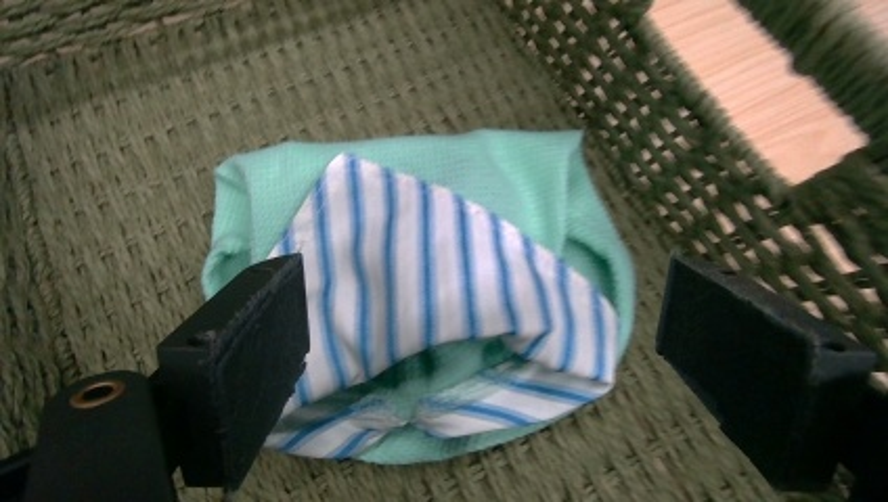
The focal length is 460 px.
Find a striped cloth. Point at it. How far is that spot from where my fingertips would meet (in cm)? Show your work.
Where the fingertips would meet: at (482, 281), depth ≈ 11.4 cm
Striped cloth: at (430, 277), depth ≈ 16.2 cm
Forward = object depth - fingertip depth = 16.2 - 11.4 = 4.8 cm
Right of the fingertips ≈ -1.5 cm
Down from the fingertips ≈ 0.2 cm
Straight-line distance = √(forward² + right² + down²) = √(4.8² + (-1.5)² + 0.2²) = 5.0 cm
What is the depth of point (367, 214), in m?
0.170
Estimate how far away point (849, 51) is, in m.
0.114
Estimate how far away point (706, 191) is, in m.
0.178
